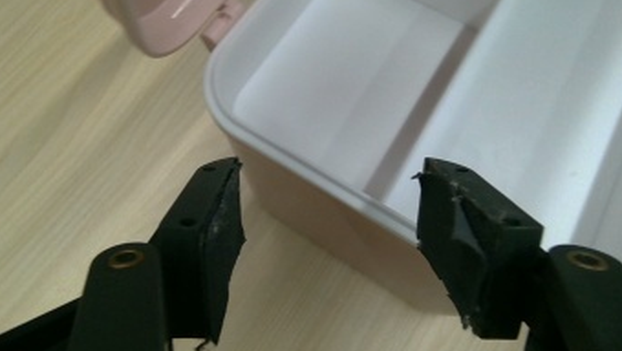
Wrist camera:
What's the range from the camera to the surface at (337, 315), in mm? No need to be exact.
239 millimeters
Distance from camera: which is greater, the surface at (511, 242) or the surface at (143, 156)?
the surface at (143, 156)
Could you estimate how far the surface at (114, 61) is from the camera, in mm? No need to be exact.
292 millimeters
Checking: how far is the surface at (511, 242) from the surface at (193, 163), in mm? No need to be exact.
228 millimeters
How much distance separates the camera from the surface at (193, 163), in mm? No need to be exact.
268 millimeters
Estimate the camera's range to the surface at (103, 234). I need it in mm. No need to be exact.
250 millimeters
